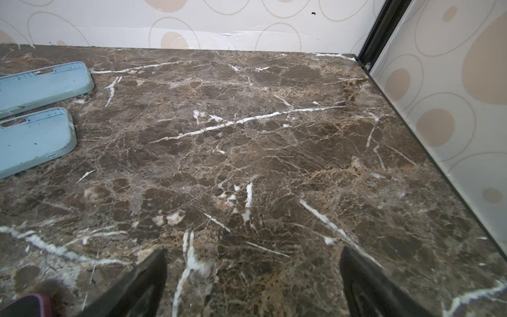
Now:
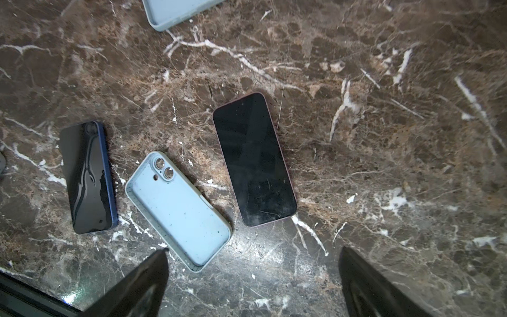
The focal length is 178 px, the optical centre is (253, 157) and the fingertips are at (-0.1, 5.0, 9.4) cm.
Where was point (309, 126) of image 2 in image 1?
out of view
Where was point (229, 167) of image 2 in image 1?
out of view
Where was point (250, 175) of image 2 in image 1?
out of view
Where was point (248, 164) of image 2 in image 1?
out of view
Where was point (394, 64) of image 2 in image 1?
[239, 200]
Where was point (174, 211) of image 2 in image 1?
out of view
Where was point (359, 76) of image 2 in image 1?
[204, 222]
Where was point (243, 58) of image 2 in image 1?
[34, 235]
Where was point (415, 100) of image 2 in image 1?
[272, 236]
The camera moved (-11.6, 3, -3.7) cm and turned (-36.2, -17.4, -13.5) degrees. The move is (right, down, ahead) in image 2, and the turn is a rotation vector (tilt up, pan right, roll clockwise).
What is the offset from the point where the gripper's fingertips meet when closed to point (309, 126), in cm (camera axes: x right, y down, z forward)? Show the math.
In image 1: out of view, so can't triangulate
Estimated depth: about 21.6 cm
Right of the camera: about 6.9 cm
Down from the camera: about -3.5 cm
Offset = (right, down, depth) - fingertips = (6.9, -3.5, 21.6) - (-0.1, 5.0, 9.4) = (7.0, -8.5, 12.2) cm
Between the fingers? no
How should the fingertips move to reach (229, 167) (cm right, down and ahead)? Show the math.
In image 1: out of view, so can't triangulate
Estimated depth: about 22.3 cm
Right of the camera = (x - centre x) * depth / focal length = (229 - 253) * 22.3 / 178 = -3.0 cm
Down from the camera = (y - centre y) * depth / focal length = (167 - 157) * 22.3 / 178 = 1.3 cm
Offset = (right, down, depth) - fingertips = (-3.0, 1.3, 22.3) - (-0.1, 5.0, 9.4) = (-2.9, -3.7, 12.9) cm
Between the fingers? no
